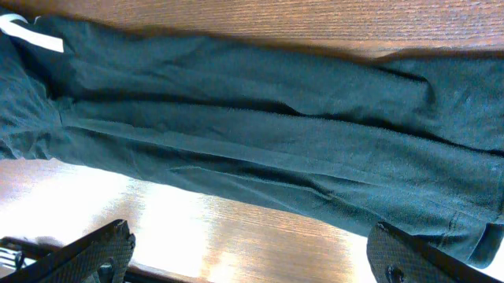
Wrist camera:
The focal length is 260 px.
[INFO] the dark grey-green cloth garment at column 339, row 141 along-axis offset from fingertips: 14cm
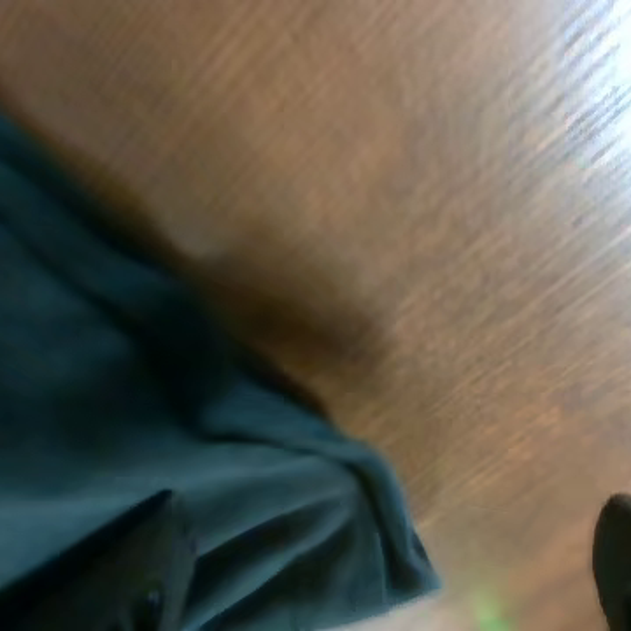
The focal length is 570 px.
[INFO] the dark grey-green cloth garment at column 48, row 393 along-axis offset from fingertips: 2cm
